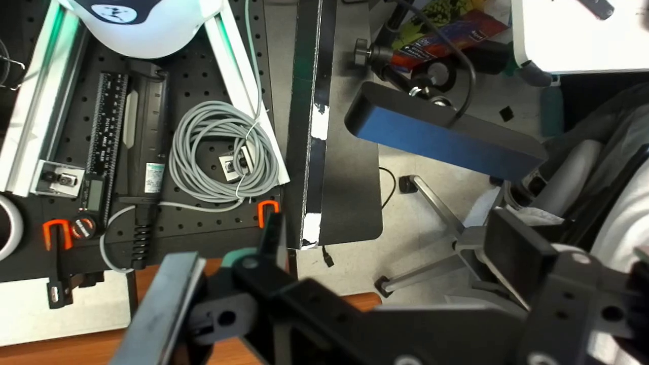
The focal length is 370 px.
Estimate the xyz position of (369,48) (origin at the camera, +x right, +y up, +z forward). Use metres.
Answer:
(0.062, 0.188, 0.519)

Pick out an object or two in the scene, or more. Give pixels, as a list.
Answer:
- coiled grey cable (222, 151)

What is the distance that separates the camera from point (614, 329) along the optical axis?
0.379ft

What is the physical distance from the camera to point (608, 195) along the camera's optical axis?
0.673m

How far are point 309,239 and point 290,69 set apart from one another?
0.235m

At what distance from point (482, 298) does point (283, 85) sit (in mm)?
623

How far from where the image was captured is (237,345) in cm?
52.6

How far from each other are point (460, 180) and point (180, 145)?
1.188 metres

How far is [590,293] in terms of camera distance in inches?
3.74

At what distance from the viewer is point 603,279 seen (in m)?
0.113

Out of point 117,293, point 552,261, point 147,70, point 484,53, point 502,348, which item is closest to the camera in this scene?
point 502,348

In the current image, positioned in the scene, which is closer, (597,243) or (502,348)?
(502,348)

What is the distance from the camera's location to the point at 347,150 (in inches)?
21.12

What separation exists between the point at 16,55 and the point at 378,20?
0.490 meters

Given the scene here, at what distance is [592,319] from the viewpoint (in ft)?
0.286

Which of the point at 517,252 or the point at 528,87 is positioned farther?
the point at 528,87

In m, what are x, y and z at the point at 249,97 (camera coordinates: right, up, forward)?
(-0.096, 0.110, 0.474)

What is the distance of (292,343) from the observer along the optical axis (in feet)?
0.320
